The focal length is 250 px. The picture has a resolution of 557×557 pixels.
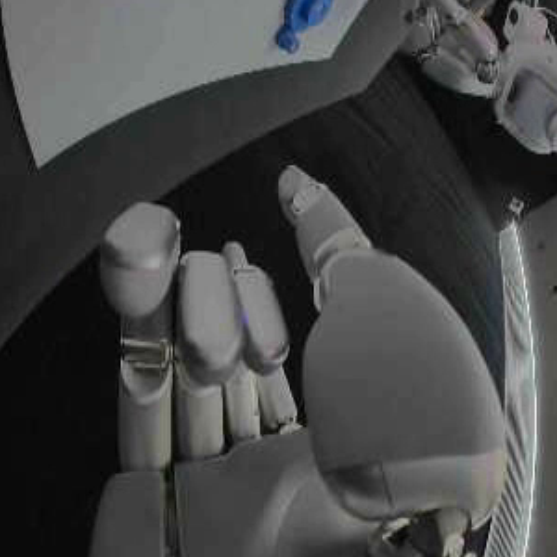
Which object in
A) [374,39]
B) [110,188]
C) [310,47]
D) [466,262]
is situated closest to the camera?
[110,188]

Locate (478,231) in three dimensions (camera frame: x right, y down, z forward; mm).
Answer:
(1774, -355, 1778)

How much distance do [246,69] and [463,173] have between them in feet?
8.37

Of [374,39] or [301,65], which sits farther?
[374,39]

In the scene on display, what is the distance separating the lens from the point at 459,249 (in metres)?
1.47

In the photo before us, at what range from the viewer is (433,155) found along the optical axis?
1.61 meters

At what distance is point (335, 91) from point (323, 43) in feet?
0.80

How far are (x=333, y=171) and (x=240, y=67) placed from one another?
2.800 ft

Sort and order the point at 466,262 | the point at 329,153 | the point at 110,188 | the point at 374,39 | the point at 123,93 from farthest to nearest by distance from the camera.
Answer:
the point at 466,262 → the point at 329,153 → the point at 374,39 → the point at 110,188 → the point at 123,93

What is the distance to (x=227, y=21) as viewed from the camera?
0.16 m

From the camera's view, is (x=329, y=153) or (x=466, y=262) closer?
(x=329, y=153)

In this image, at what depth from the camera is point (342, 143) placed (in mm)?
1077

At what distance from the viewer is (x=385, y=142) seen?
4.187 feet

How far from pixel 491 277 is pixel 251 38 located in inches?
97.55

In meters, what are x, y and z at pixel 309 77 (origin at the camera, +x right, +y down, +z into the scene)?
(0.045, -0.263, 0.356)

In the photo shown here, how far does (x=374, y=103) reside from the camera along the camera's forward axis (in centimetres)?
133.1

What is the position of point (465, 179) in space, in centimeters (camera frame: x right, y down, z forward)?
(175.7, -77.8, 189.6)

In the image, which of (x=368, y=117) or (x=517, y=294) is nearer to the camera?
(x=368, y=117)

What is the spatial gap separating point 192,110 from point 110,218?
0.407 feet

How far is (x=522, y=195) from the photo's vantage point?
188.8 cm

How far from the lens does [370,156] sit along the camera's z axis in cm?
116.5

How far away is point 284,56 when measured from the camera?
0.25 metres

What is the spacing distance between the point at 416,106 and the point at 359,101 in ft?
2.85
